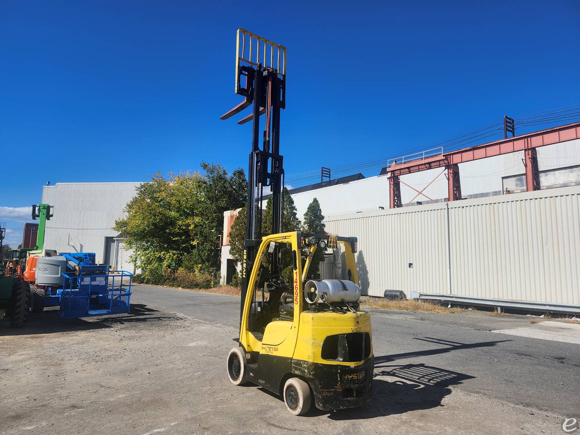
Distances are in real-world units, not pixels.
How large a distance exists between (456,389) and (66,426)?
553cm

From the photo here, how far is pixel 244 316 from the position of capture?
5.96 metres

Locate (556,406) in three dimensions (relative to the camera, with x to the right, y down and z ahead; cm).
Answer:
(371, 262, 531)

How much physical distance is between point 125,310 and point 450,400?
11.2m

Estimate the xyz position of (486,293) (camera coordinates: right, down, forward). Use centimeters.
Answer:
(860, 333, 1677)

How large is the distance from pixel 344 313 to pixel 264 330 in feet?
5.74

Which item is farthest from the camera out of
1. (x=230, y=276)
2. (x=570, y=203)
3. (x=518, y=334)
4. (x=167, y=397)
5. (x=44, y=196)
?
(x=44, y=196)

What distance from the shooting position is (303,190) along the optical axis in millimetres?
57500

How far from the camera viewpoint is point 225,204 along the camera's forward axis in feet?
108

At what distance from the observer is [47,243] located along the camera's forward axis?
5100cm

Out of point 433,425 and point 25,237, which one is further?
point 25,237

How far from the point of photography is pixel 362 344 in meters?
4.88

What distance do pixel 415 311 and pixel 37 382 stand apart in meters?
13.7

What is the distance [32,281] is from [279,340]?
1566cm

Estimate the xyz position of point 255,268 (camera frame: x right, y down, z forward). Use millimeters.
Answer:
(-522, 779, 5801)

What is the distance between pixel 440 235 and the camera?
18.8m

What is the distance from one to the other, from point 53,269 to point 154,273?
62.3 ft

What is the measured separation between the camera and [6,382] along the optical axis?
21.1 feet

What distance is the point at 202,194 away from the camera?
34125 mm

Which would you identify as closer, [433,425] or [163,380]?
[433,425]

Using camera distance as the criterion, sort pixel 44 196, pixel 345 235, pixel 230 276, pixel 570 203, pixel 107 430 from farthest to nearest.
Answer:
pixel 44 196
pixel 230 276
pixel 345 235
pixel 570 203
pixel 107 430

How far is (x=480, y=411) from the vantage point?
5141 millimetres

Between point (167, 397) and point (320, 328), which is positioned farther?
point (167, 397)
